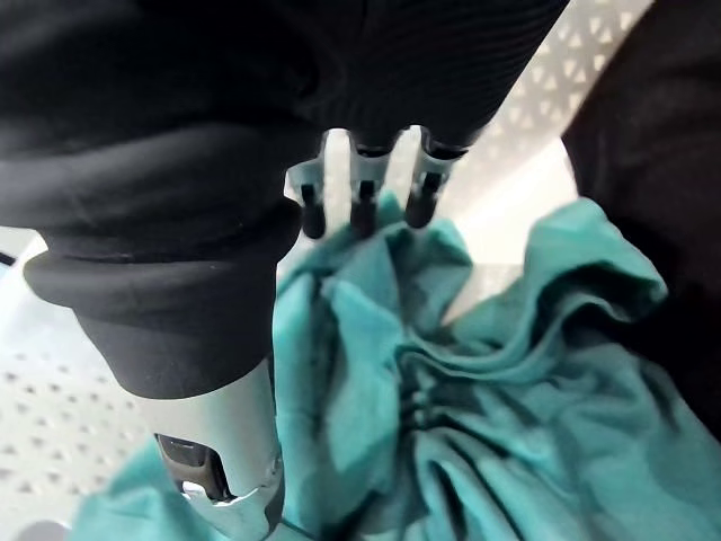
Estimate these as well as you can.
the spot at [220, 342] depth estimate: 2.5 in.
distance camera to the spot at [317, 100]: 2.4 in.
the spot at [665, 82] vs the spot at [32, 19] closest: The spot at [32, 19].
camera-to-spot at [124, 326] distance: 2.3 in.
